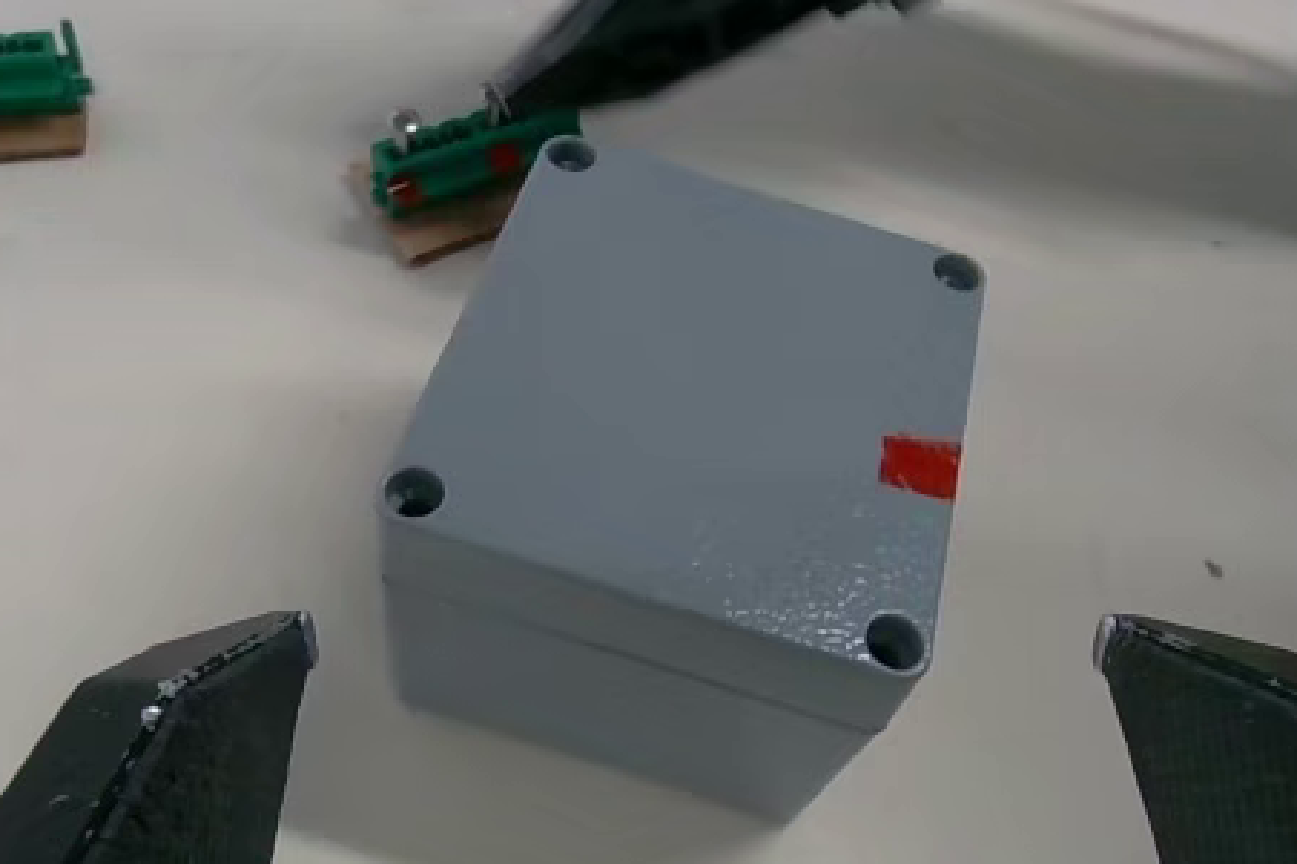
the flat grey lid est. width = 71 millimeters
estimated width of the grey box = 72 millimeters
